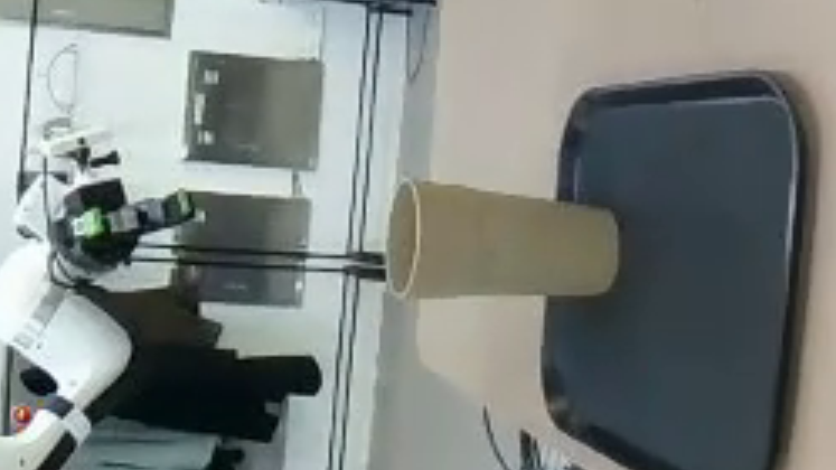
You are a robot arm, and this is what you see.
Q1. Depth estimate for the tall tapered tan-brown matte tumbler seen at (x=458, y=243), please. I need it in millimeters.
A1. 821

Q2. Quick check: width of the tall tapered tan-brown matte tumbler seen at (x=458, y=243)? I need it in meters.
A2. 0.069

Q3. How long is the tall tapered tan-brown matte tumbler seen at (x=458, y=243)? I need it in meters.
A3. 0.166

